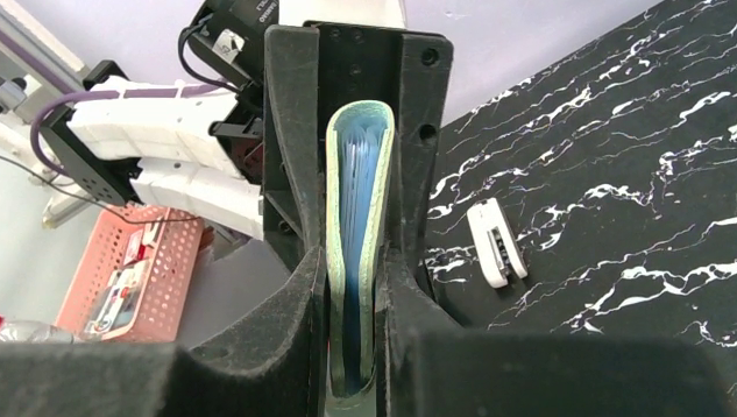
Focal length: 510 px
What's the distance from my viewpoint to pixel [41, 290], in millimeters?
I'd say 2300 mm.

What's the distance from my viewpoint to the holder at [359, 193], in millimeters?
I'd say 142 mm.

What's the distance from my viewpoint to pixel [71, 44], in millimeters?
I'd say 665 mm.

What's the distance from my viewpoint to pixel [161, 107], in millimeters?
I'd say 415 mm.

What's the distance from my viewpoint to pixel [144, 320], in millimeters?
I'd say 736 mm.

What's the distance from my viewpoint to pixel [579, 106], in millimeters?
I'd say 615 mm.

